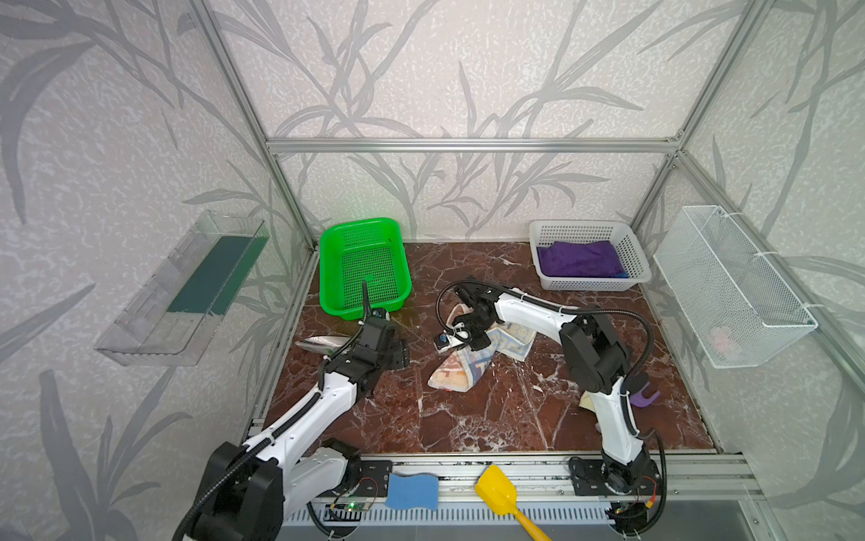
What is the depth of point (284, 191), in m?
1.063
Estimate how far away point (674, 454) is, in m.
0.801
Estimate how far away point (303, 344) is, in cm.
97.1
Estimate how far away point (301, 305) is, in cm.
108.5
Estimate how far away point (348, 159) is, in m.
1.023
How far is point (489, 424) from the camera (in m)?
0.834
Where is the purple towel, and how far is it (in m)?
(596, 258), 1.152 m
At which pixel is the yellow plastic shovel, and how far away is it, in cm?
(495, 489), 72.9 cm
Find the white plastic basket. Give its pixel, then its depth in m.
(619, 232), 1.171 m
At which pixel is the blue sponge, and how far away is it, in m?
(405, 489), 0.713 m
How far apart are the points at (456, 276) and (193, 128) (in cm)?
78.7
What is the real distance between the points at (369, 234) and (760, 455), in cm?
123.0
